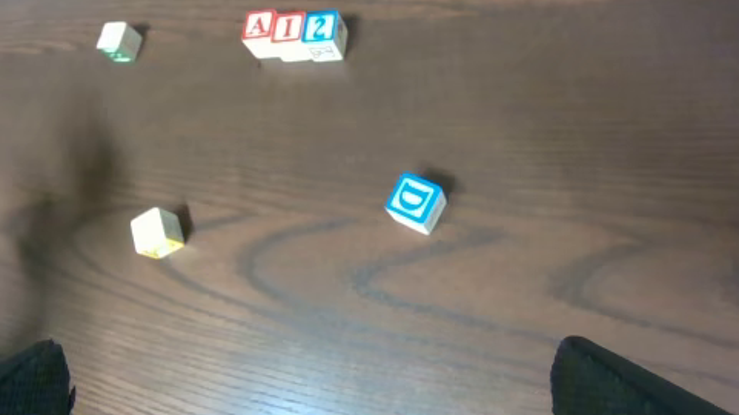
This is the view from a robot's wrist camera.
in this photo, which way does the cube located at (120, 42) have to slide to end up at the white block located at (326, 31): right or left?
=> right
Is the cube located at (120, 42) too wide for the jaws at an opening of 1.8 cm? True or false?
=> true
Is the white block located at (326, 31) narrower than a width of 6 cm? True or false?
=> true
